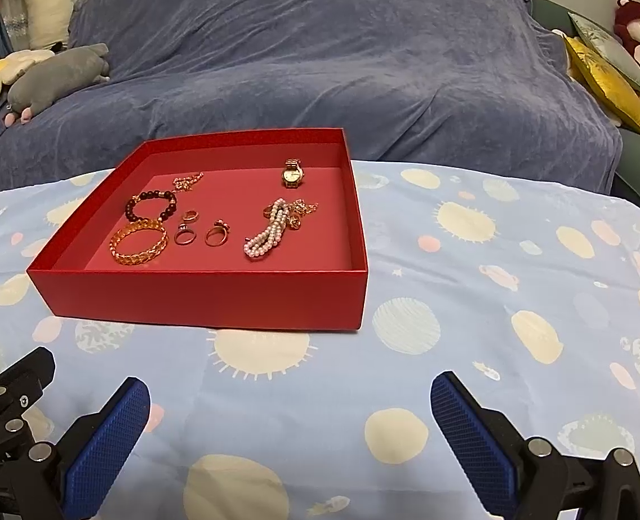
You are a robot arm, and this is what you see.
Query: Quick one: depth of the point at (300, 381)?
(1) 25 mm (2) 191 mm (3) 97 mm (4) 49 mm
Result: 2
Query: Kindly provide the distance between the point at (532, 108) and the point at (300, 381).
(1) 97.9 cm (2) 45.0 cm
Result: 1
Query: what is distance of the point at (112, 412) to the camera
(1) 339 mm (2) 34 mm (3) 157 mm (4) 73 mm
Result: 4
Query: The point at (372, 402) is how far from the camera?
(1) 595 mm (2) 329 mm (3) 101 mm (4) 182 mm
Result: 4
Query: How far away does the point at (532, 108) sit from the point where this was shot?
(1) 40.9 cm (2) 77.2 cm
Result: 2
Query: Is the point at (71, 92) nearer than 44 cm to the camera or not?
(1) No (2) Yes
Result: 1
